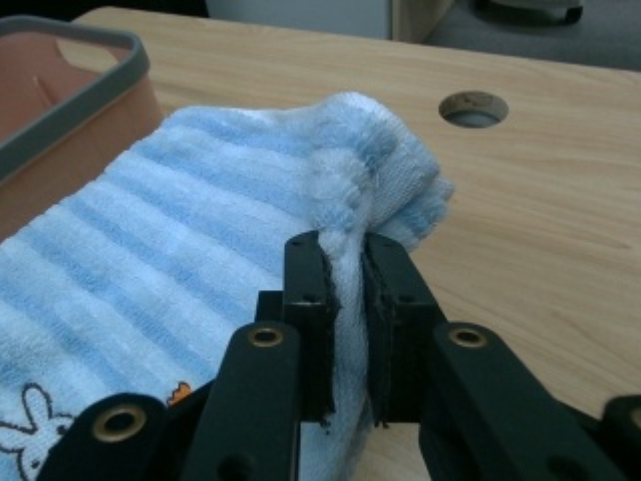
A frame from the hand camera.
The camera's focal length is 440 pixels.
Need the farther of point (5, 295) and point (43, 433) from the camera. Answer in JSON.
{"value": "point (5, 295)"}

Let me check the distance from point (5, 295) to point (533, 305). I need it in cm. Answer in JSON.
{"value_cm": 22.1}

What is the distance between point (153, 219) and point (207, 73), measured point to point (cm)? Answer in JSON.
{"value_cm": 31.3}

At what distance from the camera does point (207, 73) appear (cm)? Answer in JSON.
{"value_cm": 42.3}

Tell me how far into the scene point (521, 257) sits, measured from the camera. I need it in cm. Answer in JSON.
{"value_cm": 23.8}

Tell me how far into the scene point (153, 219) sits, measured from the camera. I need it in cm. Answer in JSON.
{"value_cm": 15.7}

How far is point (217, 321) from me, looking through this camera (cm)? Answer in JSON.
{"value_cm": 11.3}

